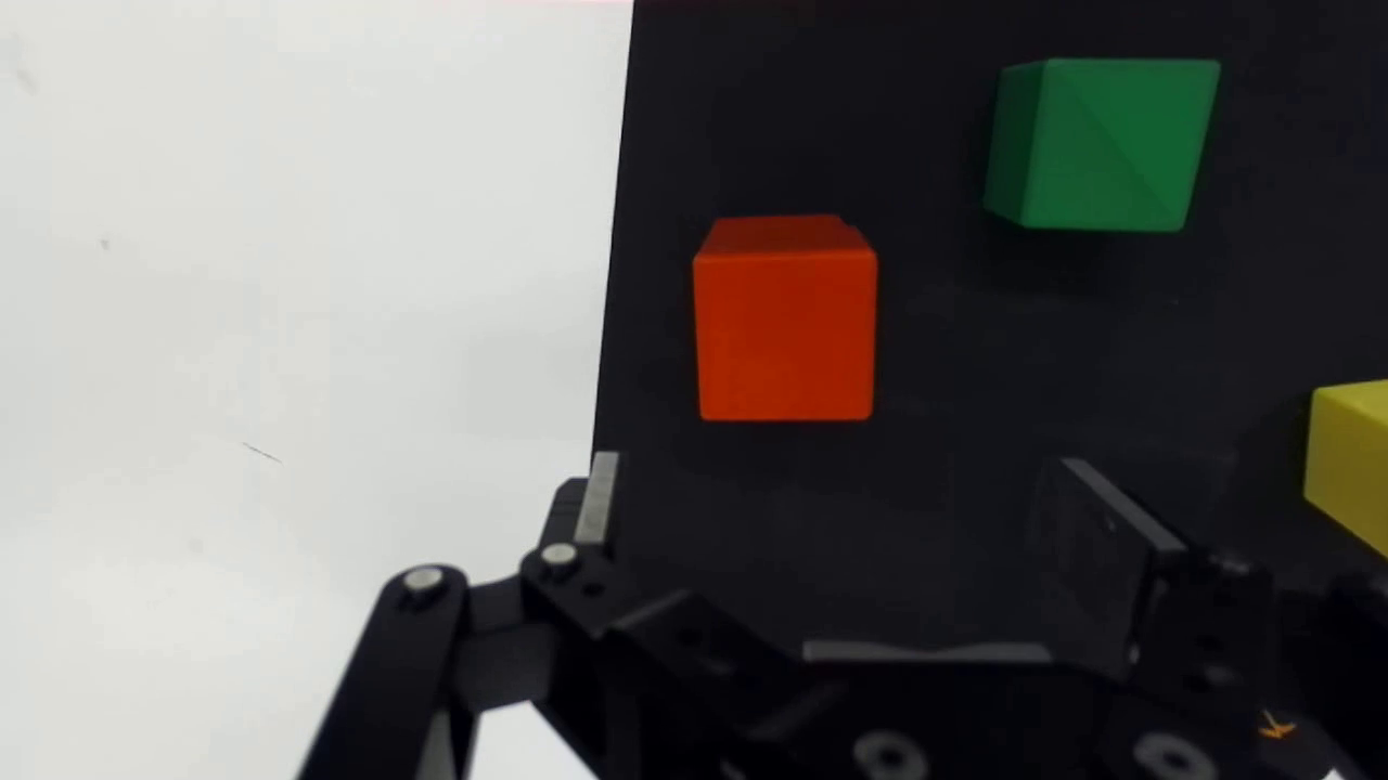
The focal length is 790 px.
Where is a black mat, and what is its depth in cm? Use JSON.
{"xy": [942, 359], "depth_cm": 32.9}
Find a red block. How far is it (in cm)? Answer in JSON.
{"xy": [785, 336], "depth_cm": 22.0}
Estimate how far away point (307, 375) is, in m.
0.371
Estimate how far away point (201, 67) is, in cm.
32.4
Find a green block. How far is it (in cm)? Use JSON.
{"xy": [1117, 145], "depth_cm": 23.9}
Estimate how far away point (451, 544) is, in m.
0.397
